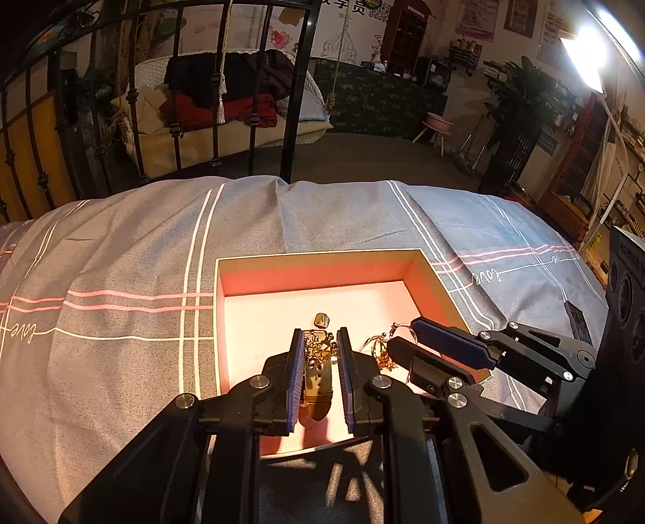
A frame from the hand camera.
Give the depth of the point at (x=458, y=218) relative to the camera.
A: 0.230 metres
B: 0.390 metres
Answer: B
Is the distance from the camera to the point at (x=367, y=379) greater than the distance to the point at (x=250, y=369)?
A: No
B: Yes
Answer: A
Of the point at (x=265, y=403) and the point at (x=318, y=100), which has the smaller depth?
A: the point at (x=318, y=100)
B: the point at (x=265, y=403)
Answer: B
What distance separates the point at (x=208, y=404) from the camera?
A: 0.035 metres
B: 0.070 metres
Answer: B
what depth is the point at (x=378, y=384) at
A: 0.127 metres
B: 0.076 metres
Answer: B
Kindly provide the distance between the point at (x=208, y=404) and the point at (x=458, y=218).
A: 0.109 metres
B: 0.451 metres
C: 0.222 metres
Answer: B
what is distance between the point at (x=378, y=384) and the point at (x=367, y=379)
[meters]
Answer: 0.008 metres
